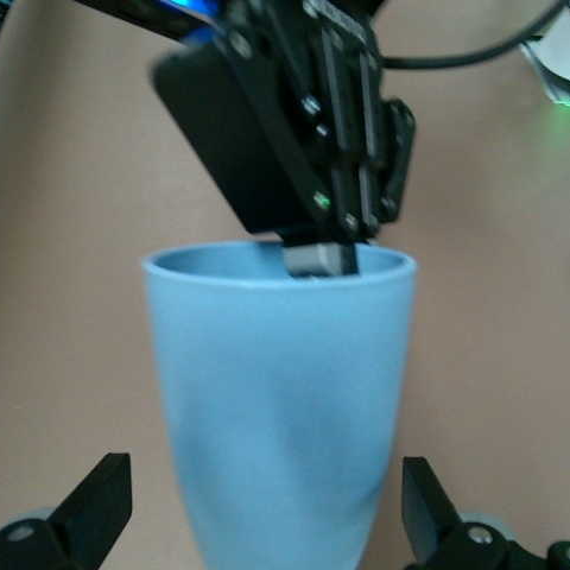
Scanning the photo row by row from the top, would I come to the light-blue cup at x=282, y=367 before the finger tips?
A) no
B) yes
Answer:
B)
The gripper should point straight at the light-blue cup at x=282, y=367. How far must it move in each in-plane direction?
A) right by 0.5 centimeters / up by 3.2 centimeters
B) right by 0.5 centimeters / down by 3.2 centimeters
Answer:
A)
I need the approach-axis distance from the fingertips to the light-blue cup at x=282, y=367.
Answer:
1.5 centimeters.
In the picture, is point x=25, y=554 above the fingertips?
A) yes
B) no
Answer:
B)
